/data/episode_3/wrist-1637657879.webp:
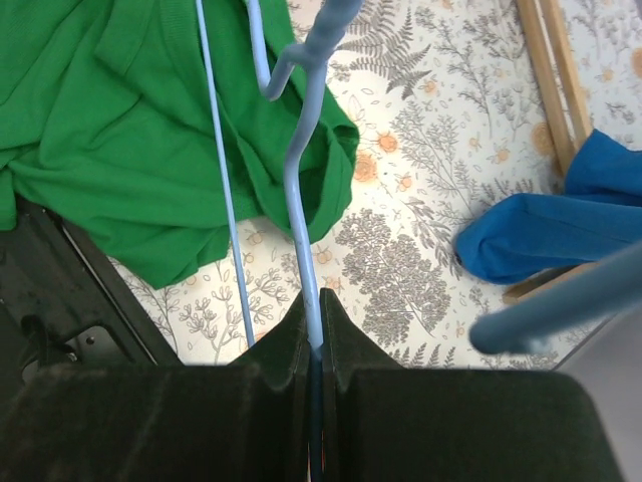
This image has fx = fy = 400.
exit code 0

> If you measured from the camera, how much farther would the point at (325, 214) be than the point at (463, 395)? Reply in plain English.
The depth of the point at (325, 214) exceeds that of the point at (463, 395) by 29.2 cm.
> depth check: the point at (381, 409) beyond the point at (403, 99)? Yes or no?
no
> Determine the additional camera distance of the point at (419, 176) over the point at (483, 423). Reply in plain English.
From the viewpoint, the point at (419, 176) is farther than the point at (483, 423) by approximately 38.5 cm.
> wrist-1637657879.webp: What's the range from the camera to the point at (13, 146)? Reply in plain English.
The depth of the point at (13, 146) is 28.1 cm.
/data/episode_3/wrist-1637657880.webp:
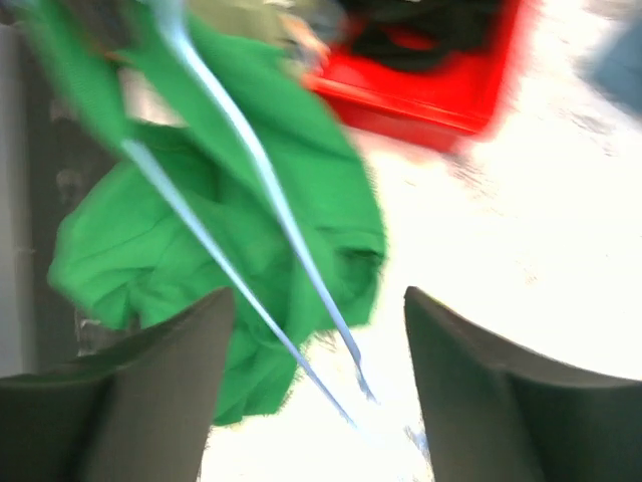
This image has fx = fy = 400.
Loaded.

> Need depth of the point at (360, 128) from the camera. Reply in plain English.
Along the camera's viewing axis, the point at (360, 128) is 39.2 cm out.
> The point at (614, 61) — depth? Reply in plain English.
In this image, the depth of the point at (614, 61) is roughly 38.9 cm.
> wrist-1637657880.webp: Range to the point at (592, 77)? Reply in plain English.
The point at (592, 77) has a depth from the camera of 39.7 cm.
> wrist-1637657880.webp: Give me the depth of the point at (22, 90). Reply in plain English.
Relative to the camera, the point at (22, 90) sits at a depth of 42.3 cm.
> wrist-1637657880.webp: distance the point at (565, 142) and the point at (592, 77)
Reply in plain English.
The distance separating the point at (565, 142) and the point at (592, 77) is roughly 7.8 cm.
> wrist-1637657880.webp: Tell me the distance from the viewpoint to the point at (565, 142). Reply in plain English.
From where the picture was taken, the point at (565, 142) is about 38.6 cm away.
